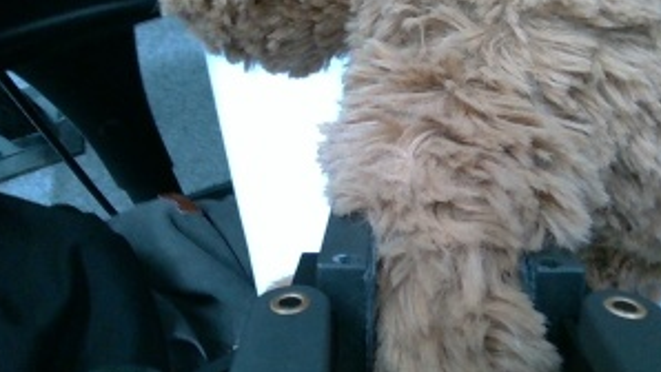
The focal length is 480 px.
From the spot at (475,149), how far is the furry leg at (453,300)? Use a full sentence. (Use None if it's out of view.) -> A straight line from the spot at (475,149) to the furry leg at (453,300) would be 1.1 inches long.
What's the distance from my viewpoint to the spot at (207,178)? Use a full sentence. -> In this image, the depth of the spot at (207,178) is roughly 44.7 inches.
